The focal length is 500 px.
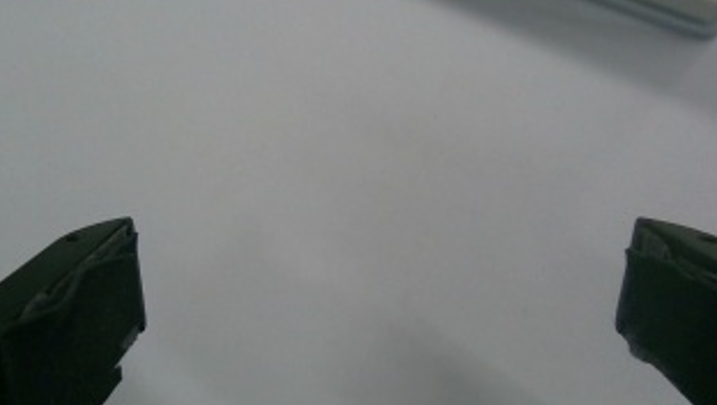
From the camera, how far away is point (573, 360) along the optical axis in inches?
5.60

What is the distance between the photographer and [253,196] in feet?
0.58

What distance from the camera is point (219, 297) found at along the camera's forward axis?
0.512 ft

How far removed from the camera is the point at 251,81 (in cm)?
21.1

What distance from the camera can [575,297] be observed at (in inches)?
6.00

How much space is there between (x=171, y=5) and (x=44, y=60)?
0.07 metres

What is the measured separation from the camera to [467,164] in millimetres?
182

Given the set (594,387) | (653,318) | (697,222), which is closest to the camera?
(653,318)

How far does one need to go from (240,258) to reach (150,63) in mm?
113

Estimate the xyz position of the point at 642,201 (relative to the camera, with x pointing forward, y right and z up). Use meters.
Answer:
(0.170, 0.094, 0.000)

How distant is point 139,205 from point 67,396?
121 millimetres

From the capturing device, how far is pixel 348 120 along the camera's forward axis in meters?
0.20

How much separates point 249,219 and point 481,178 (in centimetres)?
8.3

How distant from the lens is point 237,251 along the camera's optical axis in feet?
0.54

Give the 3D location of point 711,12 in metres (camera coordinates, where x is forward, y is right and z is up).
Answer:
(0.202, 0.138, 0.074)

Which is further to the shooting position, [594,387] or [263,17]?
[263,17]

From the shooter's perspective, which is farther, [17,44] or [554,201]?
[17,44]

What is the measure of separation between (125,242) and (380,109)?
0.13 meters

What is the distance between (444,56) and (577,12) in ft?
0.21

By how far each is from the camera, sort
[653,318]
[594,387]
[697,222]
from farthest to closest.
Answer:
[697,222] → [594,387] → [653,318]

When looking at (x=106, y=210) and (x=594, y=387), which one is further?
(x=106, y=210)

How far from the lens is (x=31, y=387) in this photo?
0.06 m

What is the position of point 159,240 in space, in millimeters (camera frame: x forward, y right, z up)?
(169, -69, -13)
